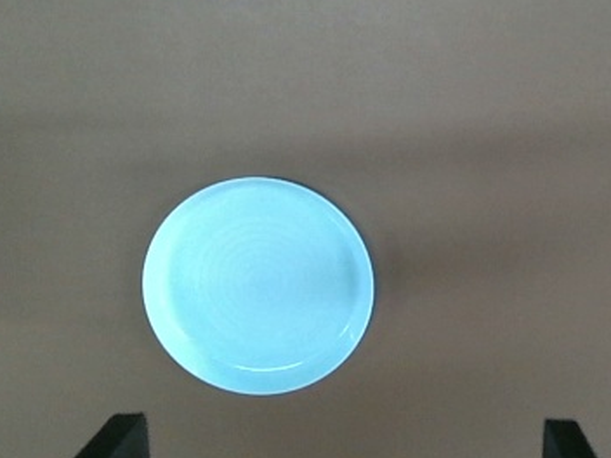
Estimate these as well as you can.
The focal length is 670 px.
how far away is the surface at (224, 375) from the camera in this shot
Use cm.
It's 58.8 cm away.
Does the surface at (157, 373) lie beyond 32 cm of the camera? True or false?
true
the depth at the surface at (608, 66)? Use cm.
The camera is 50.6 cm from the surface at (608, 66).
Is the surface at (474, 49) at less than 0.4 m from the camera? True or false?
false
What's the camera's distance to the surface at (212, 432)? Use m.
Close to 0.614 m.
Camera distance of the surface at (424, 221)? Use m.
Roughly 0.551 m from the viewpoint.
